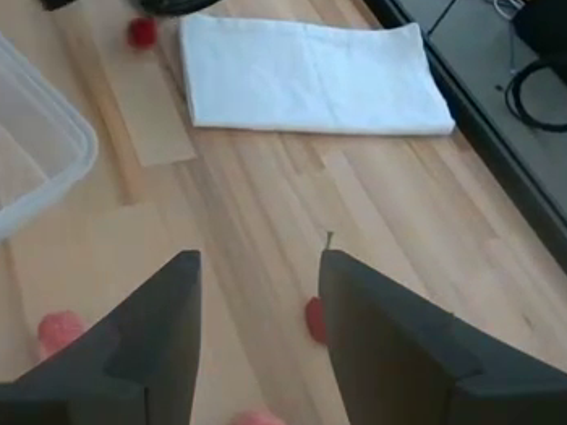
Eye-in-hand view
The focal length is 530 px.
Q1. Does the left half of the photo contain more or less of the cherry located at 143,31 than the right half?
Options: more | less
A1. more

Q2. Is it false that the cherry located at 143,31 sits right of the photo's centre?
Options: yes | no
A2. yes

